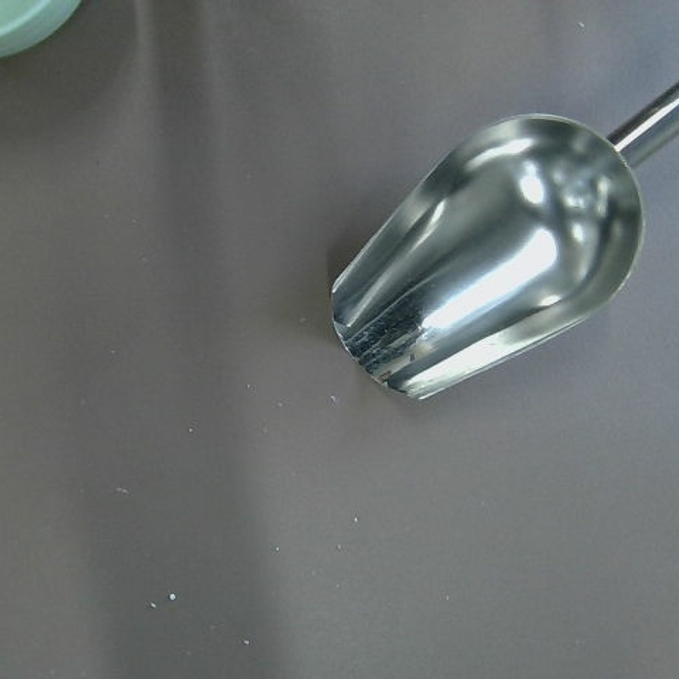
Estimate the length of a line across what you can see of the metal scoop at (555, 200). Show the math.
Real size ≈ 9.3 cm
Endpoints: (514, 117), (606, 301)
Size in pixels = √((606 − 514)² + (301 − 117)²) = 206 px
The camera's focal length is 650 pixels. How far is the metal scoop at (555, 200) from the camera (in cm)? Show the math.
Distance from the camera = focal length × real size / size in pixels = 650 × 9.3 / 206 = 29.3 cm
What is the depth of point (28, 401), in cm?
33.6
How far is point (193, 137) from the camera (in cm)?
33.2
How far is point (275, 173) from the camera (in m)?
0.331
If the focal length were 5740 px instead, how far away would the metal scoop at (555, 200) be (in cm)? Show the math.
Distance from the camera = focal length × real size / size in pixels = 5740 × 9.3 / 206 = 259.1 cm
